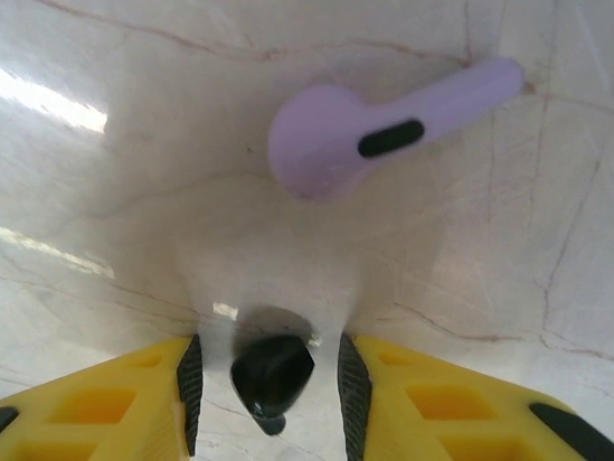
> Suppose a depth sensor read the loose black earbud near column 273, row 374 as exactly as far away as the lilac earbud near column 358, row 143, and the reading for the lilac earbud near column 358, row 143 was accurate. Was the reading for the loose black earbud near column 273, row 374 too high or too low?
too low
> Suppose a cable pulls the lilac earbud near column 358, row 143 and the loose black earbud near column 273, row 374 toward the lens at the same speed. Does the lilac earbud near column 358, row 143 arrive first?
yes
